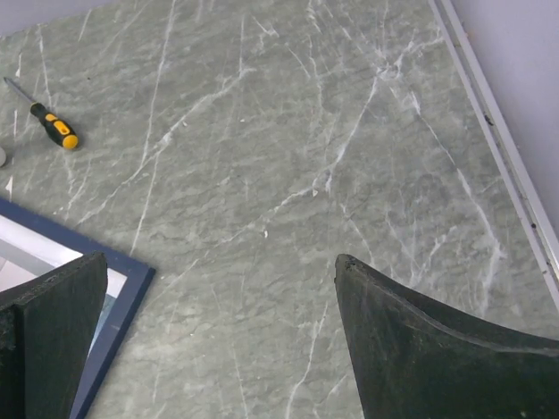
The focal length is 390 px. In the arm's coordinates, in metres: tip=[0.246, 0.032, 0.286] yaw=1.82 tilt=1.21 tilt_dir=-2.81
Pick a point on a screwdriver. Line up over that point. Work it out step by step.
Screwdriver: pixel (60, 131)
Spot straight below the gripper: (286, 316)
Offset right in the picture ≈ -0.285 m
Offset up in the picture ≈ 0.237 m
Picture right, in the arm's axes = (cos(yaw), sin(yaw)) = (cos(1.82), sin(1.82)) = (-0.247, 0.969)
Picture up, in the arm's axes = (-sin(yaw), cos(yaw)) = (-0.969, -0.247)
Move = offset right × picture right + offset up × picture up = -0.285 × (-0.247, 0.969) + 0.237 × (-0.969, -0.247) = (-0.159, -0.335) m
Goal = tip + move = (0.246, 0.032) + (-0.159, -0.335) = (0.087, -0.303) m
Length of the move = √((-0.159)² + (-0.335)²) = 0.371 m
Lined up before the move (within 0.02 m)? 0.371 ≥ 0.02, so no
